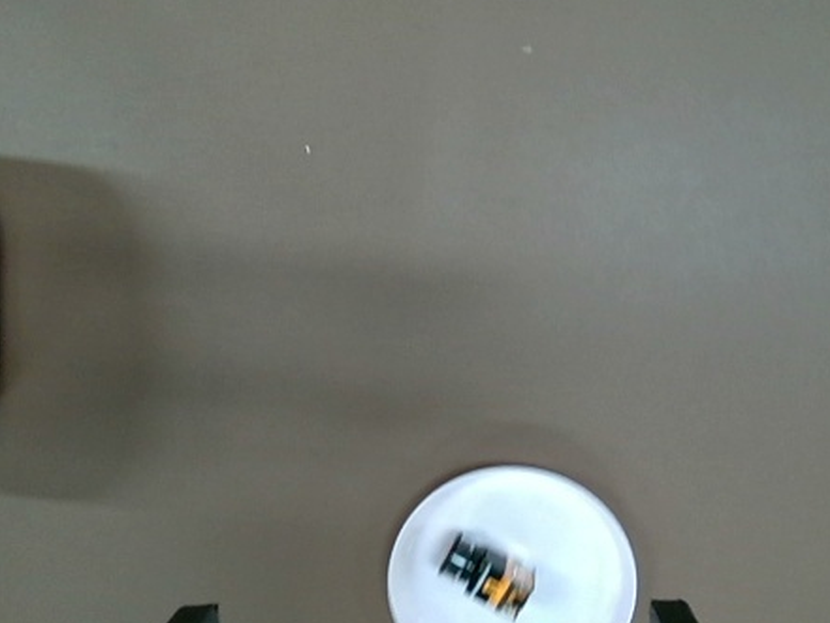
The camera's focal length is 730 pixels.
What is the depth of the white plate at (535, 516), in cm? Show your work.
Real size ≈ 18.5 cm
Edges: (388, 579), (635, 579)
Size in the image = 635 - 388 = 247 px
Depth = focal length * real size / size in the image = 730 * 18.5 / 247 = 54.7 cm
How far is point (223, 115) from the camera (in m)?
0.51
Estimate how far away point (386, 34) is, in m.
0.50
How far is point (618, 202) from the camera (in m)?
0.51
